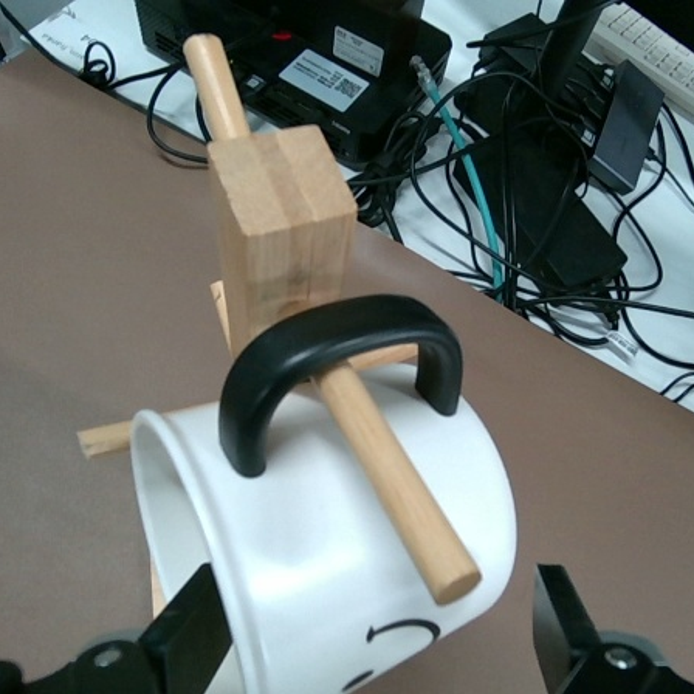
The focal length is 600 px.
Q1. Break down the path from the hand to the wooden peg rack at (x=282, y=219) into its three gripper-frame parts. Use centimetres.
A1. 1.7 left, 9.8 up, 3.5 back

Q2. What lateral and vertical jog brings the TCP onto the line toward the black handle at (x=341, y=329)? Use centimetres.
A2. 0.6 left, 7.6 up

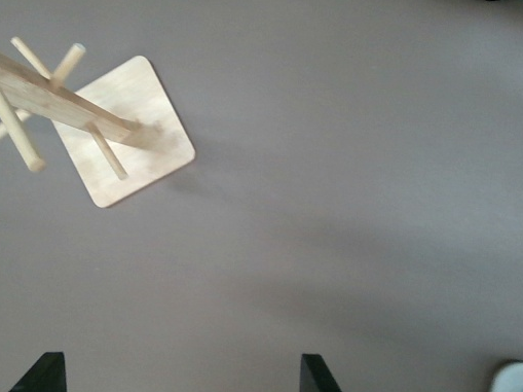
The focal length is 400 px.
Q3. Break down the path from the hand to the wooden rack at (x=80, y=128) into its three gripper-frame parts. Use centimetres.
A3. 12.6 left, 14.2 up, 27.3 forward

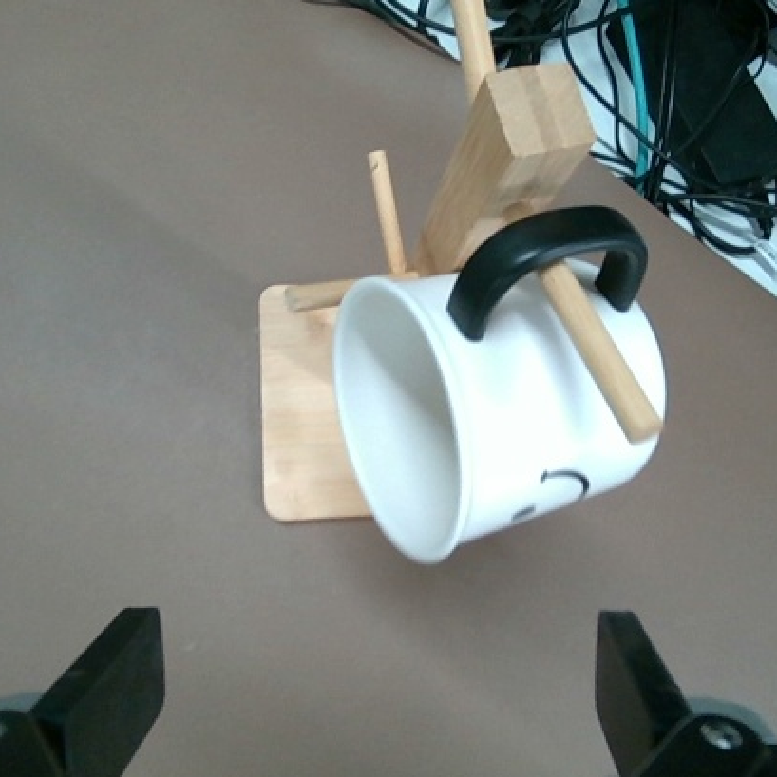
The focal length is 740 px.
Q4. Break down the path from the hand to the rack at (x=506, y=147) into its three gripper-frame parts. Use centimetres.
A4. 3.1 right, 11.8 up, 3.6 forward

